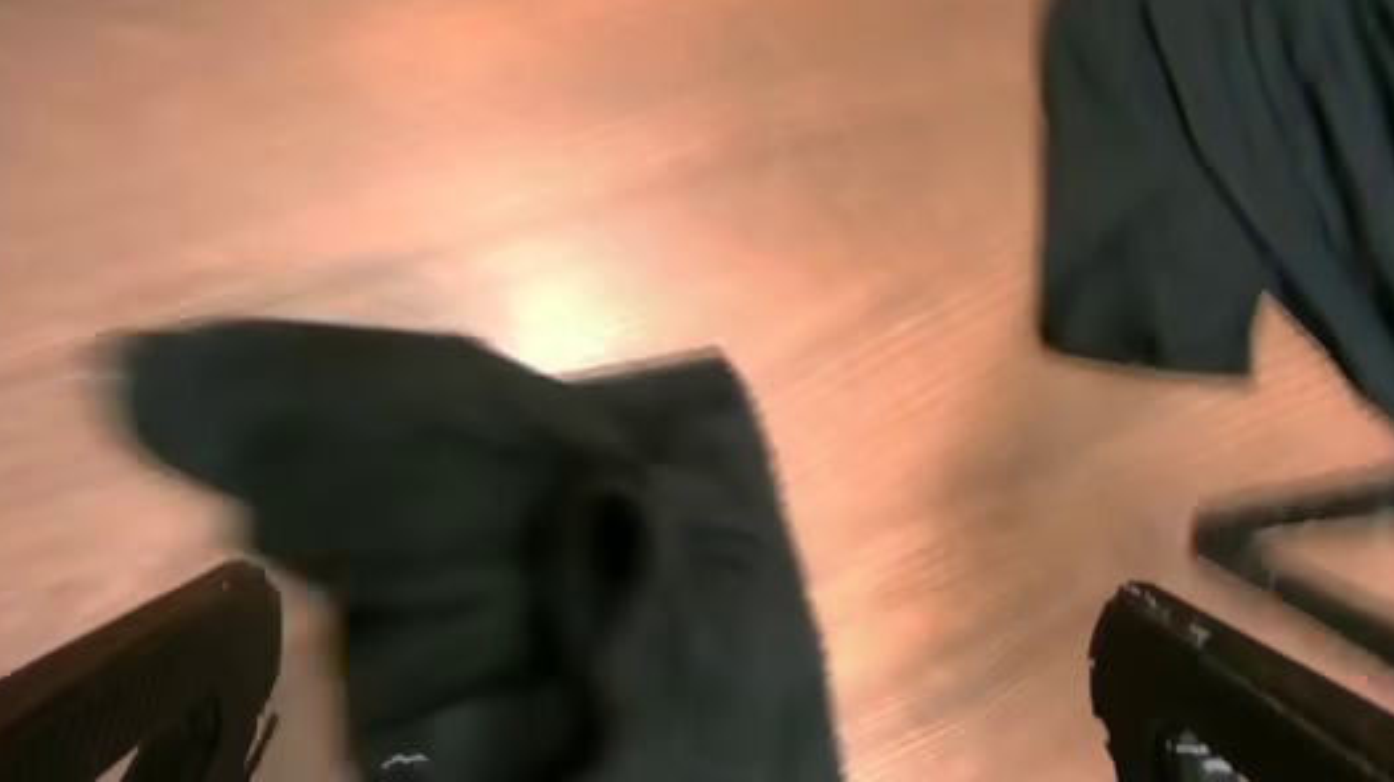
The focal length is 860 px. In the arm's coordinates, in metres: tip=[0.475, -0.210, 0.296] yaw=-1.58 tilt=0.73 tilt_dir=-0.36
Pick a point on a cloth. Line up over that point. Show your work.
Cloth: at (526, 518)
Going straight down, the gripper lands at: (493, 531)
Offset right in the picture ≈ 0.012 m
Offset up in the picture ≈ 0.006 m
Picture right, in the arm's axes = (cos(yaw), sin(yaw)) = (cos(-1.58), sin(-1.58)) = (-0.009, -1.000)
Picture up, in the arm's axes = (-sin(yaw), cos(yaw)) = (1.000, -0.009)
Move = offset right · picture right + offset up · picture up = 0.012 · (-0.009, -1.000) + 0.006 · (1.000, -0.009) = (0.006, -0.012) m
Goal = tip + move = (0.475, -0.210) + (0.006, -0.012) = (0.481, -0.222) m
Distance to move = √(0.006² + (-0.012)²) = 0.013 m
Lined up already (within 0.02 m)? 0.013 < 0.02, so yes
